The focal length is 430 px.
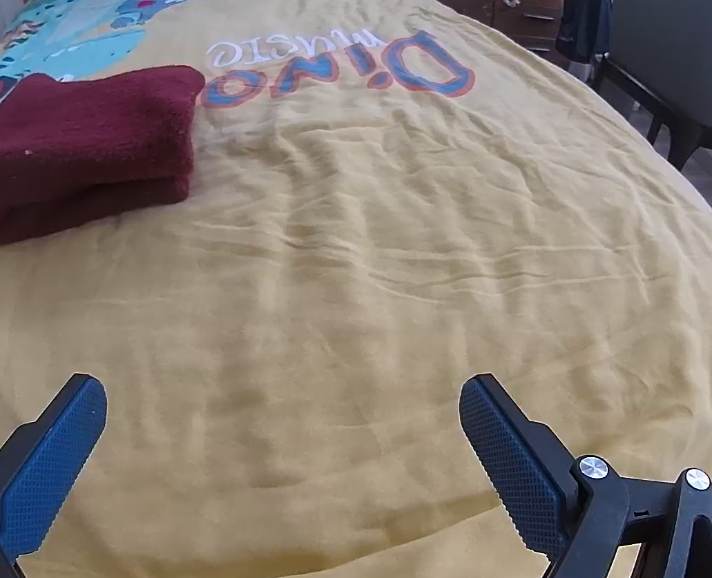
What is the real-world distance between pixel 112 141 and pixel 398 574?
1.134 ft

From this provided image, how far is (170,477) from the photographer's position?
7.80 inches

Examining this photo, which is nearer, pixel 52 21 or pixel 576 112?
pixel 576 112

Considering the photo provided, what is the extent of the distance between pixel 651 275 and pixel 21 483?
389mm

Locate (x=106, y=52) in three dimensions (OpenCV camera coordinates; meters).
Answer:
(-0.450, -0.437, 0.604)

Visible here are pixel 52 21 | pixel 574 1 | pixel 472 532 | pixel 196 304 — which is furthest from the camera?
pixel 574 1

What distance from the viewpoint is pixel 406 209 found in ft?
1.082

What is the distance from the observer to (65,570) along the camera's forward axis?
15.4 cm

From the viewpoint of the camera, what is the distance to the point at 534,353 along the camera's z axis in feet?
0.840

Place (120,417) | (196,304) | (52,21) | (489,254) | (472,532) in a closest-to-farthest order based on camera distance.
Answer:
(472,532) < (120,417) < (196,304) < (489,254) < (52,21)

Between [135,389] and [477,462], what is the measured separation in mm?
201

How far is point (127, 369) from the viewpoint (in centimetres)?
23.4

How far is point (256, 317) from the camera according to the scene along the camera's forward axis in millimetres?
263

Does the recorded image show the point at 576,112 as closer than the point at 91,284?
No

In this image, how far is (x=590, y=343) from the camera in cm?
25.8

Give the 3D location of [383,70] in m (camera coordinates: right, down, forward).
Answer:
(0.042, -0.272, 0.488)

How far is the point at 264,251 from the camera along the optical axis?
11.67 inches

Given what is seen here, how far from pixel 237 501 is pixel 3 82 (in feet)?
2.971

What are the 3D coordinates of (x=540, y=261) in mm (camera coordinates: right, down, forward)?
(141, -18, 304)

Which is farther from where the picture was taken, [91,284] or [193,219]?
[193,219]

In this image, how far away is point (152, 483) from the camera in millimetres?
194

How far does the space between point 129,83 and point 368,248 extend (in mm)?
286

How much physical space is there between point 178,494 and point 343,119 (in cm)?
35.6
